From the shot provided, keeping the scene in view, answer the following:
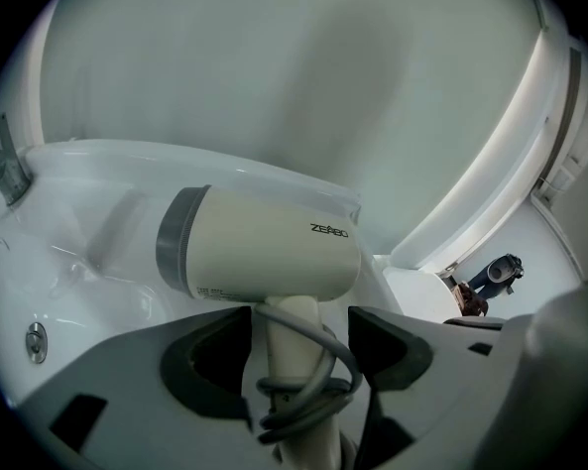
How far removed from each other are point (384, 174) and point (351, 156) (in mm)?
140

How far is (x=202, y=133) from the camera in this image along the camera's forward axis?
0.22 metres

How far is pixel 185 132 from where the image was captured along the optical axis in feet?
0.69

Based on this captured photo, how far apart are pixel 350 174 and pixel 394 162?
5.73 inches

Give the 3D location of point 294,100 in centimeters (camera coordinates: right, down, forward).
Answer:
(-0.1, -24.2, 21.7)

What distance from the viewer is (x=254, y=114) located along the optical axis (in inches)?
8.78

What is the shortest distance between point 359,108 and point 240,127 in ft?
0.79

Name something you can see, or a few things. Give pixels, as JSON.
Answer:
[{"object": "handle", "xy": [291, 348]}]

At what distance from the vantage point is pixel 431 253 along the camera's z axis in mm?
665

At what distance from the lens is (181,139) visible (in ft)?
0.71

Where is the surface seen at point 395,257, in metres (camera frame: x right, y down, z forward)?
(0.655, 0.145, 0.850)

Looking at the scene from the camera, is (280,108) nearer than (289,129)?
Yes

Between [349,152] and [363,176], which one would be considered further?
[363,176]

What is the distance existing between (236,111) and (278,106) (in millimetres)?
74

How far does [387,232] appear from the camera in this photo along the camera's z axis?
659 millimetres

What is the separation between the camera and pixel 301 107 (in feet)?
0.75

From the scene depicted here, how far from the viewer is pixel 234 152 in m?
0.27
